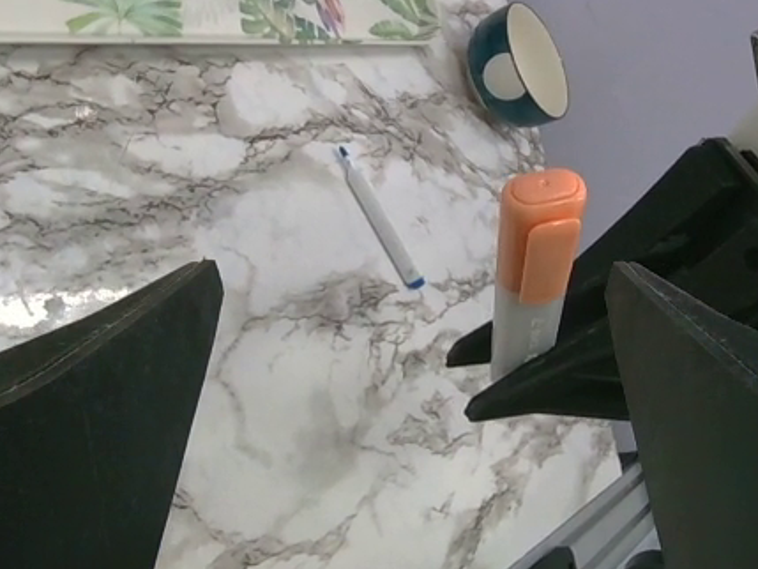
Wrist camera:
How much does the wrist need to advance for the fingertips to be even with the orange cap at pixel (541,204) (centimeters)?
About 3.3 cm.
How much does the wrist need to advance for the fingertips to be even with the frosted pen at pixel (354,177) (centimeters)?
About 22.5 cm.
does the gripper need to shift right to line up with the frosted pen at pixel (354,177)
No.
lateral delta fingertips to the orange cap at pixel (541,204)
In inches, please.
Right: 1.3 in.
